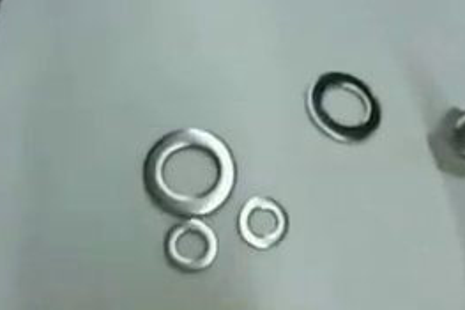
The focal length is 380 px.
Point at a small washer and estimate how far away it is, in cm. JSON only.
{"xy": [188, 263], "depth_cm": 13.4}
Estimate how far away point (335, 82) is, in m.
0.165
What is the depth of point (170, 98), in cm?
16.2
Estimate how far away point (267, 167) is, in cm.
14.9
